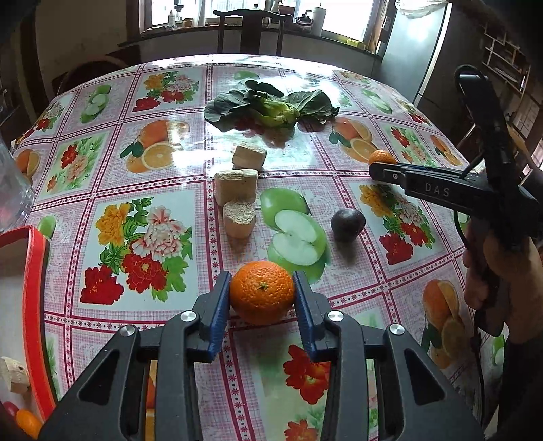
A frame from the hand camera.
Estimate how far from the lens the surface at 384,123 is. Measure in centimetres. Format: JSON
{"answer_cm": 27.6}

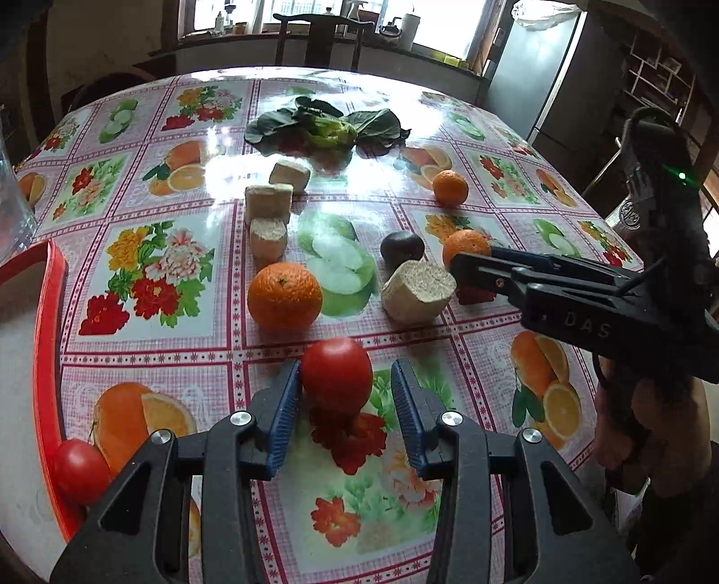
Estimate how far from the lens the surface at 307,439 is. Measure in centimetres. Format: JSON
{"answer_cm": 11.2}

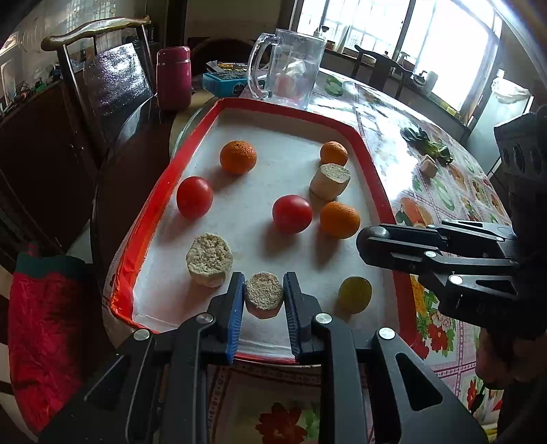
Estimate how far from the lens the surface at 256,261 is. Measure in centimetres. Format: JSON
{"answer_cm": 15.6}

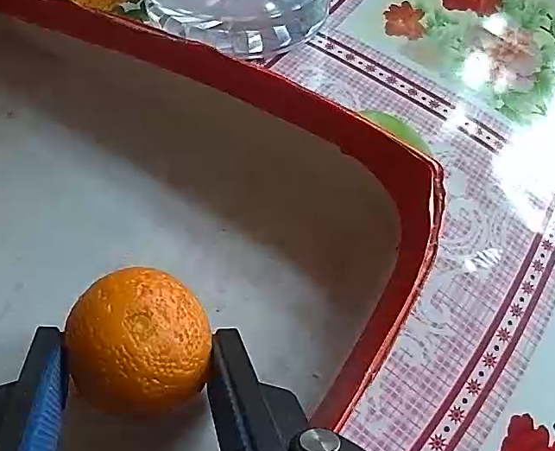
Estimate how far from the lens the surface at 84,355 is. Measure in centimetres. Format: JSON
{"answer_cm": 10.6}

